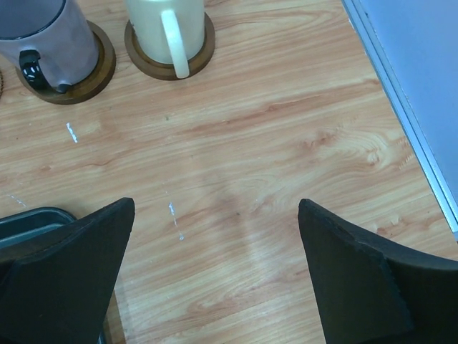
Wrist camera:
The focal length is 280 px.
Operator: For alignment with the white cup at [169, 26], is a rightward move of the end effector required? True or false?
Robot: False
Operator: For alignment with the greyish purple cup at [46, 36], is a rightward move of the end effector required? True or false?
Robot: False
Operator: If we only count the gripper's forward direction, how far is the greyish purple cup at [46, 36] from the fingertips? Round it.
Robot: 16 cm
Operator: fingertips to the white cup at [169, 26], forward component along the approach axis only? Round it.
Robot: 17 cm
